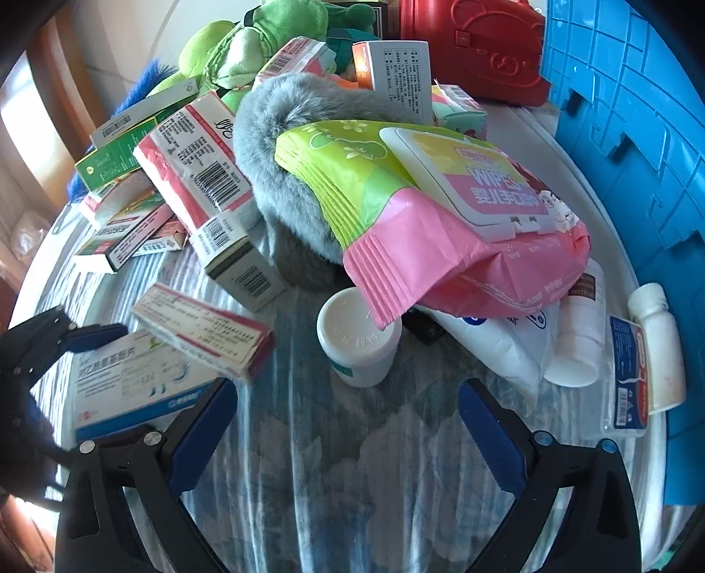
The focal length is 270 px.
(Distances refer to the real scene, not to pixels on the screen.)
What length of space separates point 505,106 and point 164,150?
1.738ft

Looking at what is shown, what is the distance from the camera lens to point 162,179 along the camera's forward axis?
0.147 meters

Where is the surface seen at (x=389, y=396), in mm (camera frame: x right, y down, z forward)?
(24, 53, 144)

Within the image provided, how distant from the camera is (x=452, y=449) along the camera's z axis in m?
0.125

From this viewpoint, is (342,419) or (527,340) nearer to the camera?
(527,340)

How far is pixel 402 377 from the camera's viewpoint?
148 millimetres

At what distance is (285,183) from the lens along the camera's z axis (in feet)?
0.371

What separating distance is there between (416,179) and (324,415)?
0.124 m

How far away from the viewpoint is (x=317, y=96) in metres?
0.101

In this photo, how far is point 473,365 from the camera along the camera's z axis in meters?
0.147

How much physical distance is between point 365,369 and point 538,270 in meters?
0.076

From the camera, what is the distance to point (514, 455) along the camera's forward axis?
6.1 cm

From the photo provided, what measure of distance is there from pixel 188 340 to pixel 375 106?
15.3 centimetres

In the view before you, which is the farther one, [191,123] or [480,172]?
[191,123]

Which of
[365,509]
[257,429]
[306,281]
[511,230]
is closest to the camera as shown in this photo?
[511,230]

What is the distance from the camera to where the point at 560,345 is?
4.51 inches

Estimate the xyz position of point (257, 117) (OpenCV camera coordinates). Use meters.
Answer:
(-0.044, -0.090, 0.105)

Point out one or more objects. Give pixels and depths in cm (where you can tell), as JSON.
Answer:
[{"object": "white jar", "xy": [359, 340], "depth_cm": 10.2}, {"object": "small white bottle", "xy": [657, 348]}, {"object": "wipes pack", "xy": [445, 221], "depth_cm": 5.5}]
